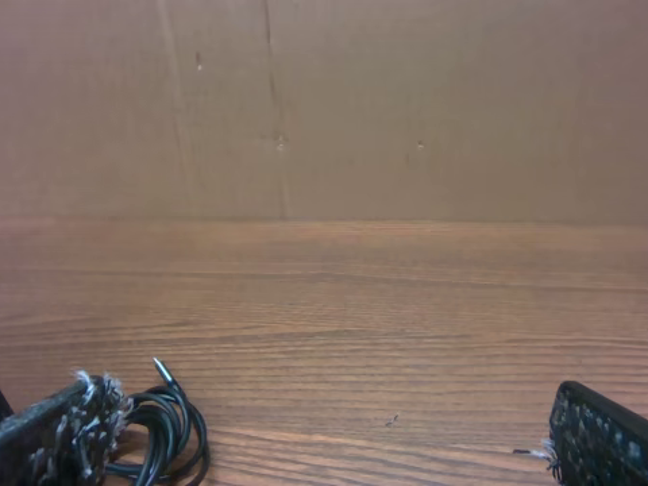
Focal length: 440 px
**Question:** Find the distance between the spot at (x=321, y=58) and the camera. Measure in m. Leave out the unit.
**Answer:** 0.55

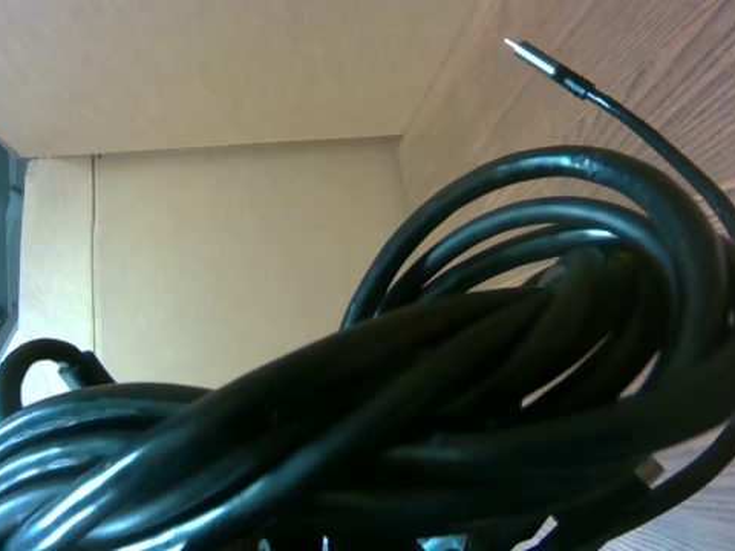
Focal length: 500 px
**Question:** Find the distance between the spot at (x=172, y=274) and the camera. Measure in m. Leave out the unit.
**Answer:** 0.97

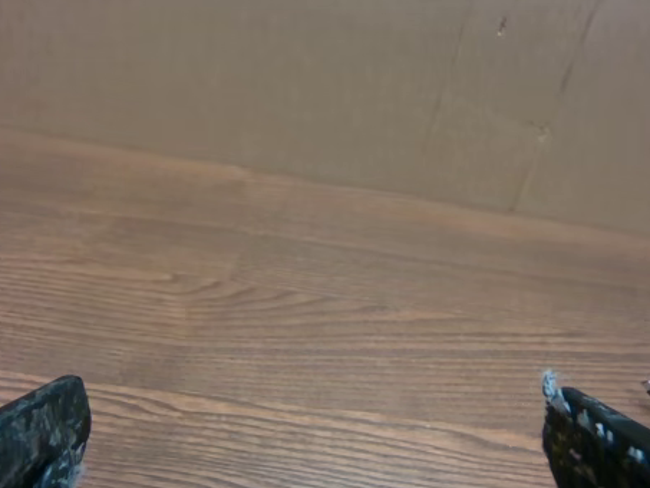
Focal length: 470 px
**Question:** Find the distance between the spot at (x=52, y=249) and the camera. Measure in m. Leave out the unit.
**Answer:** 0.39

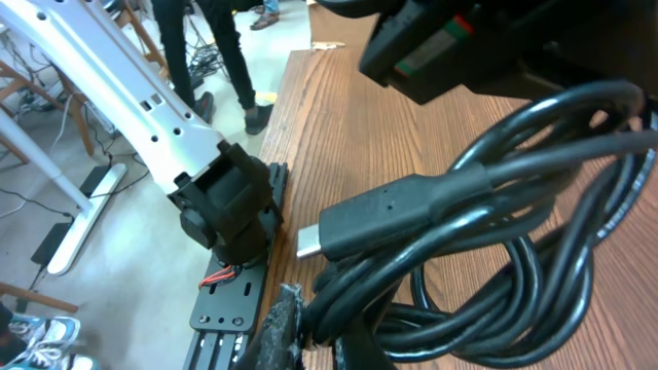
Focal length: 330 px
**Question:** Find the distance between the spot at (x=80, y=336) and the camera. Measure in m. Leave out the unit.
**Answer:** 1.14

